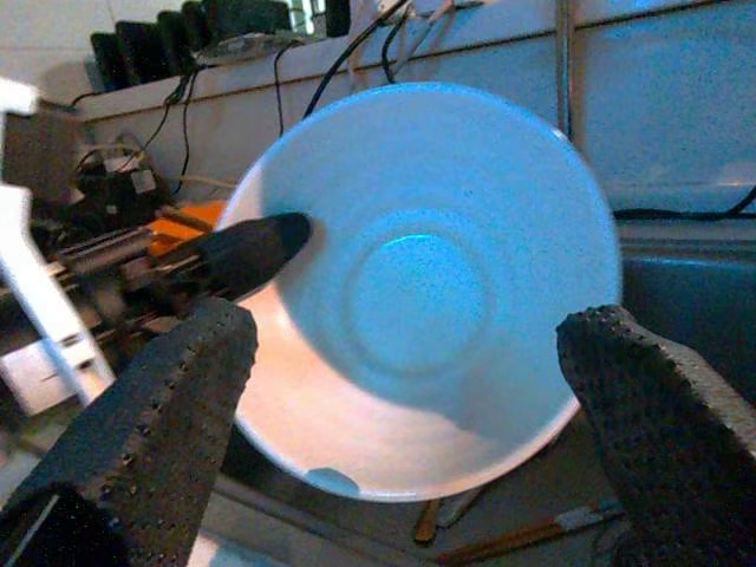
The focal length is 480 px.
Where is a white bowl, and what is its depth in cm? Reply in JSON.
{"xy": [408, 383], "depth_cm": 23.1}
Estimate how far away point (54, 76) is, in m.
0.868
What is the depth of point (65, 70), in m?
0.882
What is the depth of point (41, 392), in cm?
15.4
